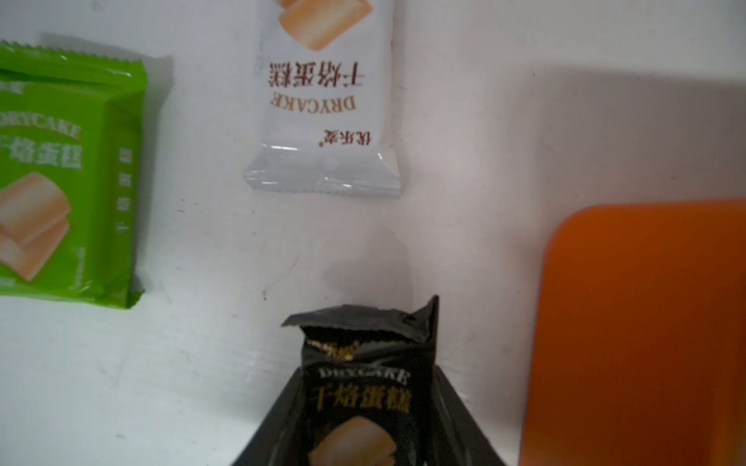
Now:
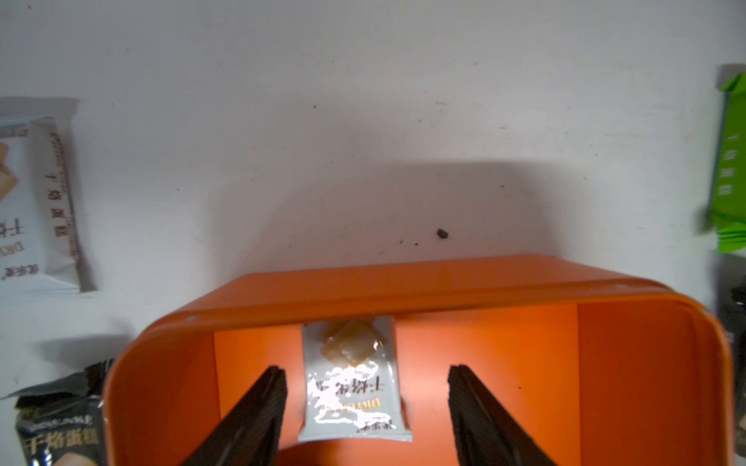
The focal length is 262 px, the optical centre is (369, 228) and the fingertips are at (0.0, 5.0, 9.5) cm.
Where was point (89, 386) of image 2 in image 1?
[429, 330]
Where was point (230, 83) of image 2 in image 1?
out of view
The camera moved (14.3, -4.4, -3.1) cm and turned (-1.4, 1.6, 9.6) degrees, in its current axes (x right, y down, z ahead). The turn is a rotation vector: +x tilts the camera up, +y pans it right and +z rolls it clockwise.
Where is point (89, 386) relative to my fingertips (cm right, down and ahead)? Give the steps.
In image 1: (429, 330)
Lens distortion: small
Corrected for the turn = (429, 330) rotated by (1.4, -1.6, -9.6) degrees = (436, 311)
Disparity in x = 436 − 89 = 347 px
Pixels from centre = 436 − 369 = 67 px
Depth = (focal length × move right − pixels from centre × move ahead) ÷ disparity = (262 × 14.3 − 67 × (-3.1)) ÷ 347 = (3746.6 − (-207.7)) ÷ 347 = 3954.3 ÷ 347 = 11.4 cm
Right of the camera ≈ -12.2 cm
Down from the camera ≈ 6.5 cm
Offset = (right, down, depth) − fingertips = (-12.2, 6.5, 11.4) − (0.0, 5.0, 9.5) = (-12.2, 1.5, 1.9) cm
Would closing now pinch that exact spot? no
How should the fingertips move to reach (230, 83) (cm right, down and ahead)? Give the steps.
In image 1: out of view, so can't triangulate
Estimated depth ≈ 12.6 cm
Right of the camera ≈ -6.7 cm
Down from the camera ≈ -6.6 cm
Offset = (right, down, depth) − fingertips = (-6.7, -6.6, 12.6) − (0.0, 5.0, 9.5) = (-6.7, -11.6, 3.1) cm
Would closing now pinch that exact spot? no
